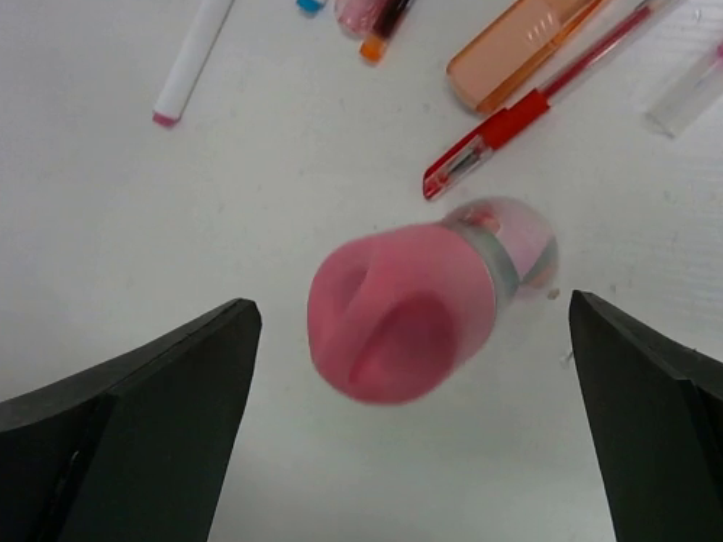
Prompt: Reading the picture as a north-up map, is the pink cap near <403, 309> further south than the blue cap near <309, 5>?
Response: yes

Prompt: Treated as a south-up map, would the blue cap near <309, 5> lie to the north of the pink cap near <403, 309>?
Response: no

